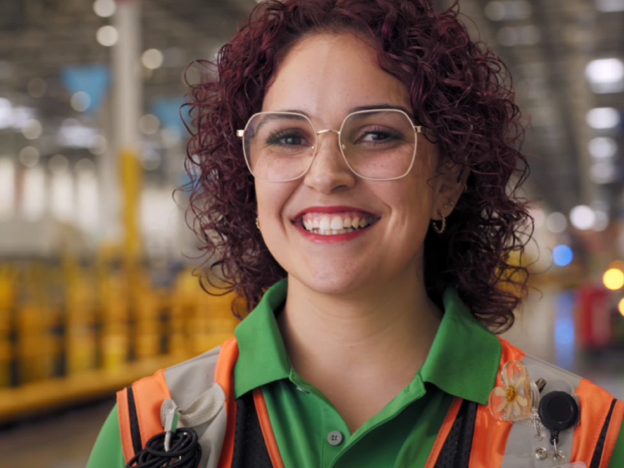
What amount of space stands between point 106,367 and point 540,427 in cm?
890

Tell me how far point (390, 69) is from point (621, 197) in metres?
12.2

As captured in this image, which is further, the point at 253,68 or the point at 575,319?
the point at 575,319

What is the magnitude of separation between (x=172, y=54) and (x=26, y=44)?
4432 millimetres

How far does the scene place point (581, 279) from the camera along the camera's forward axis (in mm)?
23086

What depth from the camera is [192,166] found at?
191 centimetres

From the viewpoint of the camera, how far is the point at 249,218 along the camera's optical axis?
1.81 metres

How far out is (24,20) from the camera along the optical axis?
20.7 meters

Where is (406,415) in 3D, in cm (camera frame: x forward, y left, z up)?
(148, -16, -32)

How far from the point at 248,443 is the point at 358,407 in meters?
0.22

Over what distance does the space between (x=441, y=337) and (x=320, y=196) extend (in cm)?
36

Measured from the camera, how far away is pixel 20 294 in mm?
9399

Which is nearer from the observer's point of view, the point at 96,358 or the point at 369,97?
the point at 369,97

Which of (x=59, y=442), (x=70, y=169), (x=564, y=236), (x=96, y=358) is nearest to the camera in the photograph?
(x=59, y=442)

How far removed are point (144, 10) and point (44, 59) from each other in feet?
23.3

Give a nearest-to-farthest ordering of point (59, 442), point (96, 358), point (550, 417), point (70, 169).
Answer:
point (550, 417), point (59, 442), point (96, 358), point (70, 169)

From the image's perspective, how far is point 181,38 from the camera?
24.4 metres

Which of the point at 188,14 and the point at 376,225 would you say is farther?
the point at 188,14

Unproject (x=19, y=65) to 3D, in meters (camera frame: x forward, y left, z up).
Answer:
(28.40, 9.51, 5.48)

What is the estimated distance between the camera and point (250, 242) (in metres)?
1.85

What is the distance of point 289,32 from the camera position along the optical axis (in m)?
1.58

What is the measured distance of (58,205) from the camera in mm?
40797

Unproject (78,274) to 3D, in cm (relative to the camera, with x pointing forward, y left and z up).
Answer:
(1084, 291, -51)
